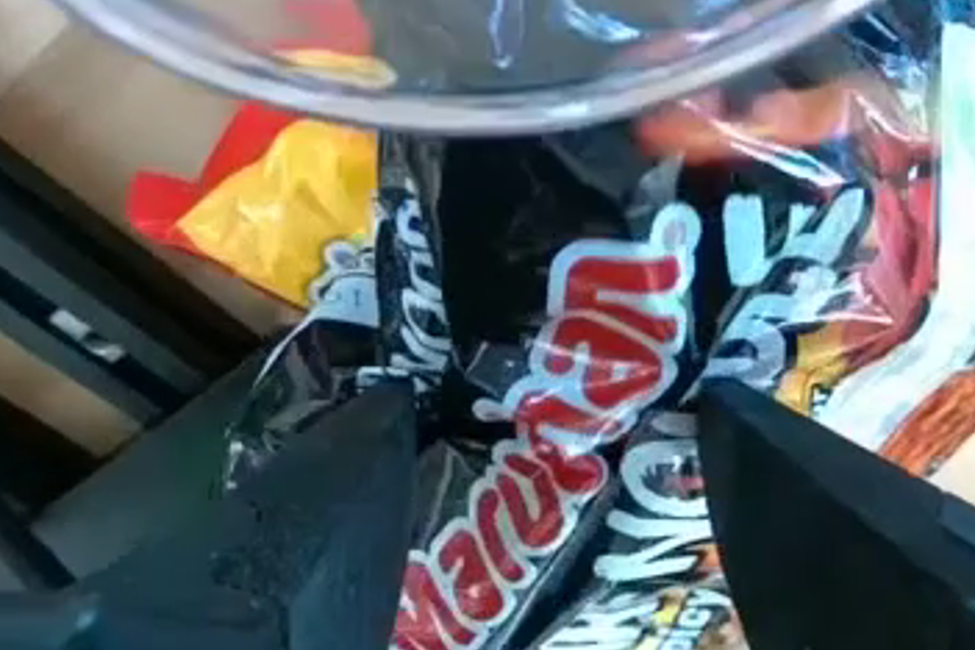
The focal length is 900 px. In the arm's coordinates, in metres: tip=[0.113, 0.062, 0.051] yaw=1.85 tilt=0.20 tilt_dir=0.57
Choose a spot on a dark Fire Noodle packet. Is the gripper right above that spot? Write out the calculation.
Dark Fire Noodle packet: pixel (656, 384)
Going straight down, the gripper lands at: (554, 409)
Offset right in the image ~ 0.010 m
Offset up in the image ~ 0.007 m
Image right, in the arm's axes = (cos(yaw), sin(yaw)) = (cos(1.85), sin(1.85)) = (-0.276, 0.961)
Image up, in the arm's axes = (-sin(yaw), cos(yaw)) = (-0.961, -0.276)
Move = offset right * image right + offset up * image up = 0.010 * (-0.276, 0.961) + 0.007 * (-0.961, -0.276) = (-0.009, 0.008) m
New position = tip + move = (0.113, 0.062) + (-0.009, 0.008) = (0.104, 0.070) m
Length of the move = sqrt((-0.009)**2 + 0.008**2) = 0.012 m
Lined up (within 0.02 m)? 0.012 < 0.02, so yes
